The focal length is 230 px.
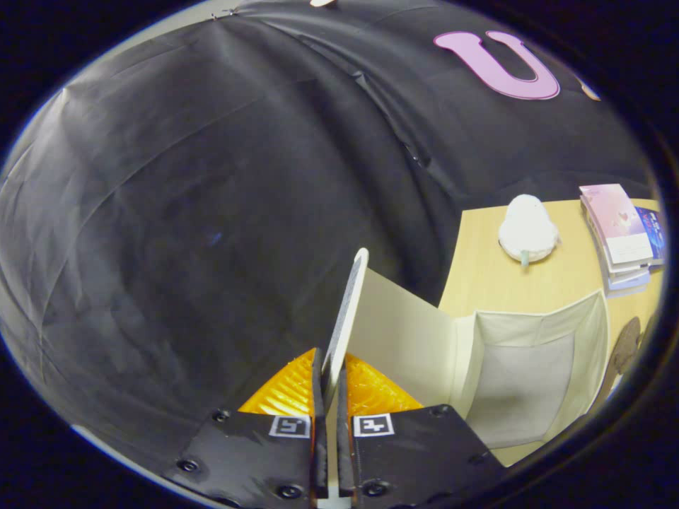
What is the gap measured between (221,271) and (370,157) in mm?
474

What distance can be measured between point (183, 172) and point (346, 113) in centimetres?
43.8

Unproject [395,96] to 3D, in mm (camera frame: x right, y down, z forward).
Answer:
(176, -557, 535)

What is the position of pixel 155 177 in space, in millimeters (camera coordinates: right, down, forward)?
(-283, -142, 256)

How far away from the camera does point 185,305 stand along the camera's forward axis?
0.296m

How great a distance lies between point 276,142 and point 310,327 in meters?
0.421

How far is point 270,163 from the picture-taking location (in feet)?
1.250

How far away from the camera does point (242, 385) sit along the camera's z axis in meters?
0.340

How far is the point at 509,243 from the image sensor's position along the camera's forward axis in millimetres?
398

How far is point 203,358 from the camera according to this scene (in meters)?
0.303

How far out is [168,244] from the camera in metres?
0.280

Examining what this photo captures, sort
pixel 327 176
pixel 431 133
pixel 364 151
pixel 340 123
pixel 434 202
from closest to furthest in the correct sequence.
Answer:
pixel 327 176 → pixel 340 123 → pixel 364 151 → pixel 431 133 → pixel 434 202

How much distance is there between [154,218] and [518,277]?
0.690 metres

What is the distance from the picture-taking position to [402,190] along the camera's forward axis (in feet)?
2.060

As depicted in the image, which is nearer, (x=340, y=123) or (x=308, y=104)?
(x=308, y=104)

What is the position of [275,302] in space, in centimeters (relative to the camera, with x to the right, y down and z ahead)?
(-11.4, 9.7, 39.4)

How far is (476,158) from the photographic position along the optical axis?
59.4cm

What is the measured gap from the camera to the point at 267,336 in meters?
0.381

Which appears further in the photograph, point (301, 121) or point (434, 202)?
point (434, 202)

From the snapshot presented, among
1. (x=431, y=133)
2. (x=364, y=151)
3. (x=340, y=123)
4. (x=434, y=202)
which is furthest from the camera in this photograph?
(x=434, y=202)

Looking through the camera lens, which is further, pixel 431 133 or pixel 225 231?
pixel 431 133

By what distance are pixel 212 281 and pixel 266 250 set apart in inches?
4.35

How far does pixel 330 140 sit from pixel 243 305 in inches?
16.59
